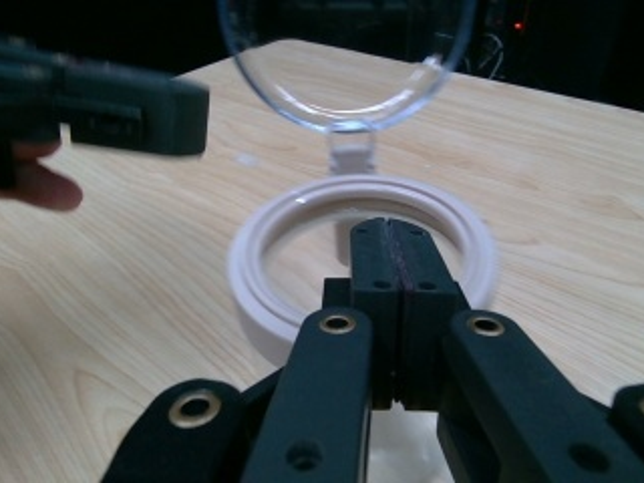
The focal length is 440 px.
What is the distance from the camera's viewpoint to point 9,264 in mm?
287

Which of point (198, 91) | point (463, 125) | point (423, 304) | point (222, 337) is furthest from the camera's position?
point (463, 125)

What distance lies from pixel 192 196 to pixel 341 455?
30.7cm

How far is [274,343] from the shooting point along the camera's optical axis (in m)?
0.108

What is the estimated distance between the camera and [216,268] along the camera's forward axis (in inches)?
10.54

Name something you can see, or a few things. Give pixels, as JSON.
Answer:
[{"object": "lid", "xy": [347, 61]}]

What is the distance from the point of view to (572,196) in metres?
0.292

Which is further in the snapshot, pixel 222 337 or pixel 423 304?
pixel 222 337

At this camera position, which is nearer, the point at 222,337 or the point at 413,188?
the point at 413,188

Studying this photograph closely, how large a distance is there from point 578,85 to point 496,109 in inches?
48.11

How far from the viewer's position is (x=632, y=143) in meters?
0.340

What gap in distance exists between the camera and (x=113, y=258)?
0.283 metres

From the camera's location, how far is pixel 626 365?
0.191 m

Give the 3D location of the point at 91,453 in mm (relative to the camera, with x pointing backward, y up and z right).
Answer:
(-185, -88, -95)

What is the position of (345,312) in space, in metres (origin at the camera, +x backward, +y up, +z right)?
(-0.075, -0.012, 0.004)

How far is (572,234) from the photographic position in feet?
0.861

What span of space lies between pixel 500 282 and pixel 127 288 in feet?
0.696

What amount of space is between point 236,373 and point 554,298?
16.8 centimetres
